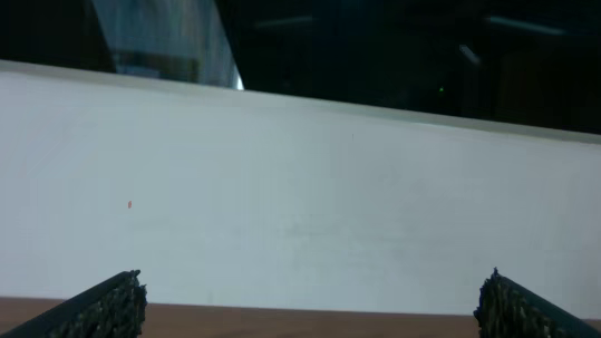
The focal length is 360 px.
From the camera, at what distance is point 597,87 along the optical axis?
71.9 centimetres

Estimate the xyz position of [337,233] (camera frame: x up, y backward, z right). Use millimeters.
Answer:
(-117, -654, 67)

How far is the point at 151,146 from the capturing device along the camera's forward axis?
613 mm

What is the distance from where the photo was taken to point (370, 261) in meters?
0.666

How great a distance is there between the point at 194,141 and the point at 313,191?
0.726ft

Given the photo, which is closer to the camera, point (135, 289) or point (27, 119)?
point (135, 289)

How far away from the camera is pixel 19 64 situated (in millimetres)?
589

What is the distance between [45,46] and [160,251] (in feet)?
1.267

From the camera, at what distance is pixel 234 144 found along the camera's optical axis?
2.044ft

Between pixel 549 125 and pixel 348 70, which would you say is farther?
pixel 549 125

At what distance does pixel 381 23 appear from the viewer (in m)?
0.655

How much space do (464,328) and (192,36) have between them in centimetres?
70.9

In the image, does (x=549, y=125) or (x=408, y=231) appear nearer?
(x=408, y=231)

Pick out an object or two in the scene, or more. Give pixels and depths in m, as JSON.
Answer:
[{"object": "pale wall", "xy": [312, 210], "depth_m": 0.646}]

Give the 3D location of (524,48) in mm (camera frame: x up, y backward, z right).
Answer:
(238, -692, 444)

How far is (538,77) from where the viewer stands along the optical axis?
70.2 centimetres

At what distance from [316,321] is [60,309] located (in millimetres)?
600

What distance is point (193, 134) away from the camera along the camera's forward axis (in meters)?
0.616
